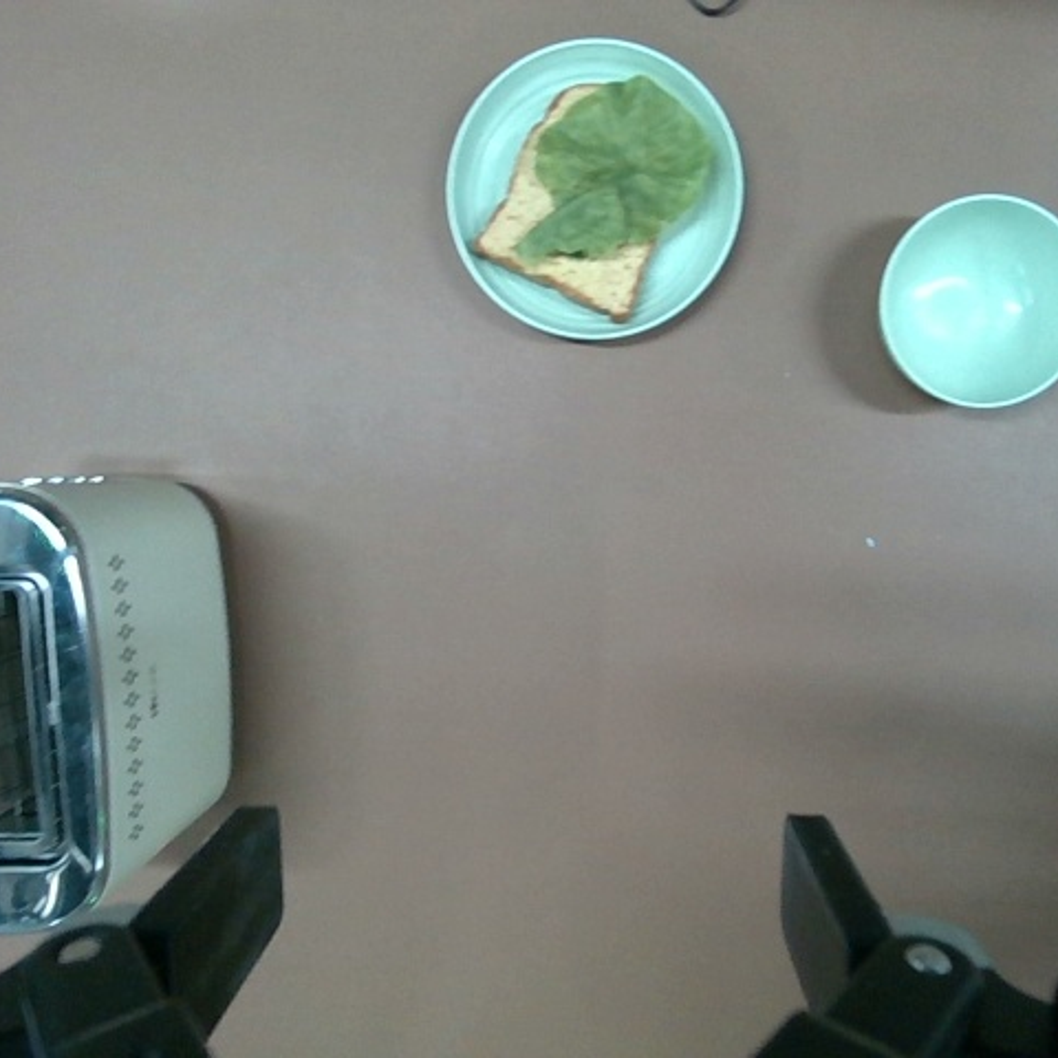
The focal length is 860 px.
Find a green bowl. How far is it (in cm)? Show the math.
Position in the image: (988, 281)
Opposite edges: (986, 195), (986, 406)
Size in the image = 406 − 195 = 211 px
True size ≈ 13.6 cm
Distance from the camera = focal length × true size / size in the image = 860 × 13.6 / 211 = 55.4 cm
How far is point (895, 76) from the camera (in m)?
0.584
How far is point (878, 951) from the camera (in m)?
0.109
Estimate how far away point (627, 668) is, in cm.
62.5
